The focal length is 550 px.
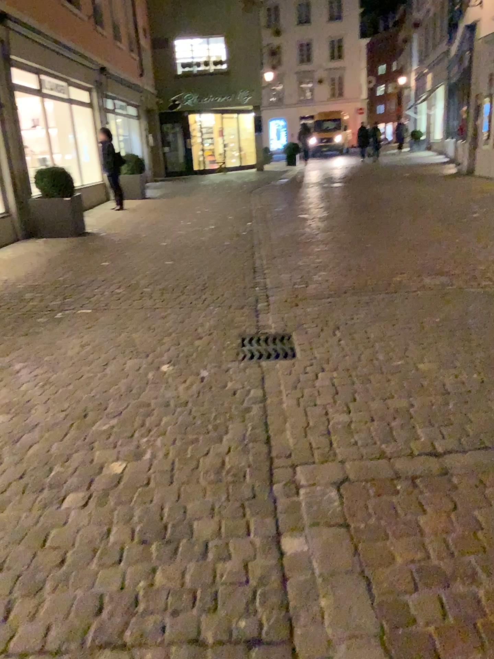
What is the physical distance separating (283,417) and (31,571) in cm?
135

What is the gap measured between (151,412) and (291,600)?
140 centimetres

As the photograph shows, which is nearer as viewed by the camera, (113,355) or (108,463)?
(108,463)

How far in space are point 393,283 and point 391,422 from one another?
251 centimetres

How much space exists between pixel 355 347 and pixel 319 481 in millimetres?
1497

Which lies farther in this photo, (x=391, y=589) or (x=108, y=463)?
(x=108, y=463)

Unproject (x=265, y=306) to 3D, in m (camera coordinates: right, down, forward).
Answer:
(0.16, -0.13, 4.53)

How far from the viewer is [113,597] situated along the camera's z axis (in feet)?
5.51

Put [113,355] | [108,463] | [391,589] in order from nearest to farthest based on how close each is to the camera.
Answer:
[391,589] < [108,463] < [113,355]

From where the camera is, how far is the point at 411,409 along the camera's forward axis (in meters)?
2.74

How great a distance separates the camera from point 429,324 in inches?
153

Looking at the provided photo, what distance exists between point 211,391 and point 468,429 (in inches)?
53.2

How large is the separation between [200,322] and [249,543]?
250 centimetres

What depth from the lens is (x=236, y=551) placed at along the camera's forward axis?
186cm

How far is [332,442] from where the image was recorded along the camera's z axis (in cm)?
249

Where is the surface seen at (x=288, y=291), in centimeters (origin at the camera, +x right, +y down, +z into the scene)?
(38, -28, 491)

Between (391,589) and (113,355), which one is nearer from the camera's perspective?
(391,589)

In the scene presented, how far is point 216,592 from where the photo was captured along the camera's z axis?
169cm

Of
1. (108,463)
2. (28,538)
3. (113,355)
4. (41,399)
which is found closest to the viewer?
(28,538)

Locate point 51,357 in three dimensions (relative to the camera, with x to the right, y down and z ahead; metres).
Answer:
(-1.28, 0.23, 3.61)

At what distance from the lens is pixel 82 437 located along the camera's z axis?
8.56 feet

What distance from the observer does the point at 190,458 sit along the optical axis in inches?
94.9

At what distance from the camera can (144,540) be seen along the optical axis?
6.30 feet
